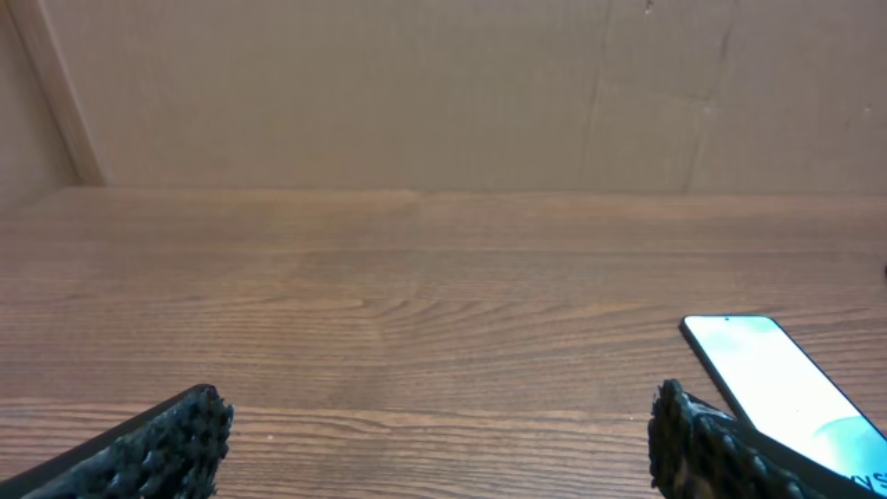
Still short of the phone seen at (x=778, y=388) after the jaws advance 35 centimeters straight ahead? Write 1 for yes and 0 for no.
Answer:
0
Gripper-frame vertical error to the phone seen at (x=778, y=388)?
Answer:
down by 14.5 centimeters
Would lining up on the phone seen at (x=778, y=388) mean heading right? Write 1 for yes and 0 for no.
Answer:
1
